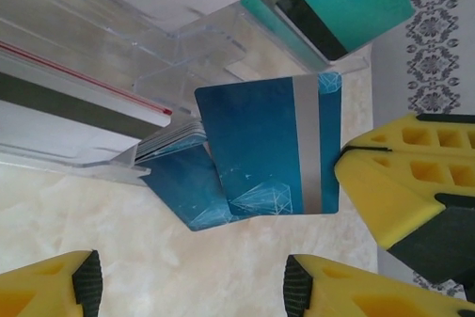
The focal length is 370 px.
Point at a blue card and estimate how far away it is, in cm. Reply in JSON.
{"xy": [273, 130], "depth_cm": 15.2}
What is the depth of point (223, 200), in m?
0.197
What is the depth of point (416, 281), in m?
0.619
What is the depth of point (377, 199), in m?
0.144
